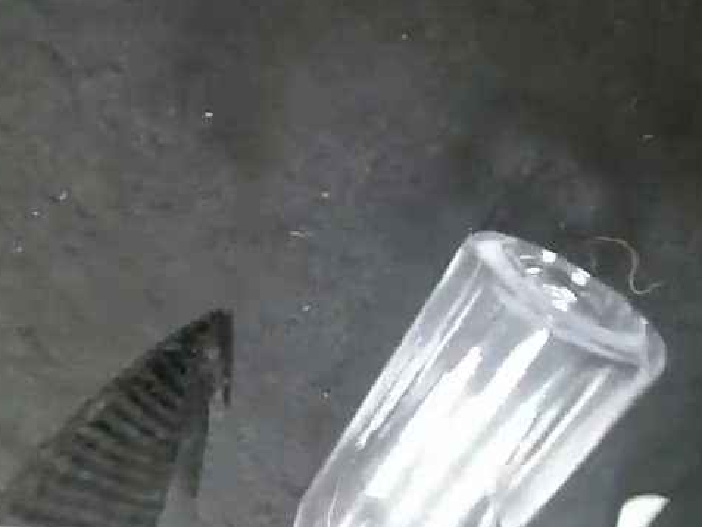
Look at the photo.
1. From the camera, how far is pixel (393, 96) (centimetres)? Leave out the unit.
13.2
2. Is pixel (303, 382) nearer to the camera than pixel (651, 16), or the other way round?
pixel (651, 16)
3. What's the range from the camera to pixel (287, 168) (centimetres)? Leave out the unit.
14.1
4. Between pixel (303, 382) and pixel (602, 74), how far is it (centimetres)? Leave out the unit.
9.5
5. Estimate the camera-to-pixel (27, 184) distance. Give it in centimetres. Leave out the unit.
14.6
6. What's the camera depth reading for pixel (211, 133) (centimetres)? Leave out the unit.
13.8
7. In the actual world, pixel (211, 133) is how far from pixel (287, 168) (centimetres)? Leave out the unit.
1.8
